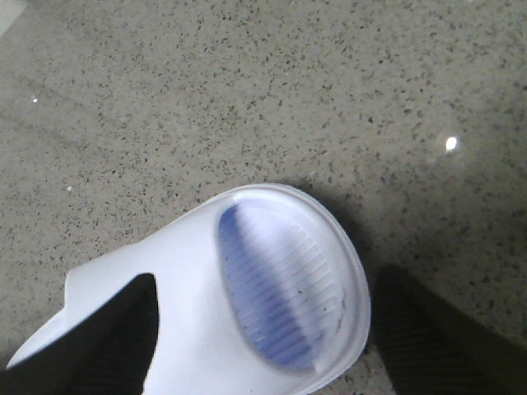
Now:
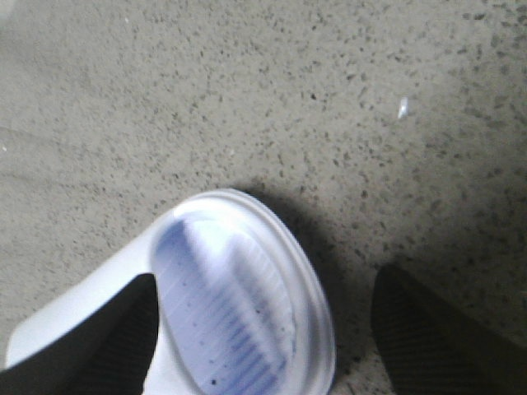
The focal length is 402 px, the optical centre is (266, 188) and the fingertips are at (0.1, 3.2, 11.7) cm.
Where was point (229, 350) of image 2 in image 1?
[264, 320]
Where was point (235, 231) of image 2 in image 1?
[289, 222]
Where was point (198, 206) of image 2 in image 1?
[257, 195]
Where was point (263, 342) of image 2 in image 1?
[301, 317]
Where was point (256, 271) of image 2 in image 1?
[305, 258]
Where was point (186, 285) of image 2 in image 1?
[228, 260]
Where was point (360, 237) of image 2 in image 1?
[395, 244]
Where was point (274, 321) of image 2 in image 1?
[316, 301]
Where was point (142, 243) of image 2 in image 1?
[204, 218]
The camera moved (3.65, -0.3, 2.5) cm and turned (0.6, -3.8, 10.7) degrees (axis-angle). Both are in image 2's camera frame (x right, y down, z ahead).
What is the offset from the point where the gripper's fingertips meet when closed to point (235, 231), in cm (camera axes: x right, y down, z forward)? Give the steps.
Match in image 1: (289, 222)
Lens distortion: small
Without the rotation = (289, 222) rotated by (-0.6, 3.8, -10.7) degrees = (322, 219)
Disparity in x = 322 - 235 = 87 px
Pixels from centre = 322 - 266 = 56 px
Depth = (focal length * move right - pixels from centre * move ahead) / disparity = (402 * 3.65 - 56 * 2.5) / 87 = (1467.3 - 140) / 87 = 1327.3 / 87 = 15.3 cm
Right of the camera = (x - centre x) * depth / focal length = (235 - 266) * 15.3 / 402 = -1.2 cm
Down from the camera = (y - centre y) * depth / focal length = (231 - 188) * 15.3 / 402 = 1.6 cm
Offset = (right, down, depth) - fingertips = (-1.2, 1.6, 15.3) - (0.1, 3.2, 11.7) = (-1.3, -1.6, 3.6) cm
Is that point where the fingertips would close? no
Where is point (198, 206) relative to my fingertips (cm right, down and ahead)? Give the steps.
Match in image 1: (257, 195)
Lens distortion: small
Without the rotation = (257, 195) rotated by (-0.6, 3.8, -10.7) degrees = (285, 198)
Disparity in x = 285 - 198 = 87 px
Pixels from centre = 285 - 266 = 19 px
Depth = (focal length * move right - pixels from centre * move ahead) / disparity = (402 * 3.65 - 19 * 2.5) / 87 = (1467.3 - 47.5) / 87 = 1419.8 / 87 = 16.3 cm
Right of the camera = (x - centre x) * depth / focal length = (198 - 266) * 16.3 / 402 = -2.8 cm
Down from the camera = (y - centre y) * depth / focal length = (206 - 188) * 16.3 / 402 = 0.7 cm
Offset = (right, down, depth) - fingertips = (-2.8, 0.7, 16.3) - (0.1, 3.2, 11.7) = (-2.9, -2.5, 4.6) cm
Is that point where the fingertips would close? no
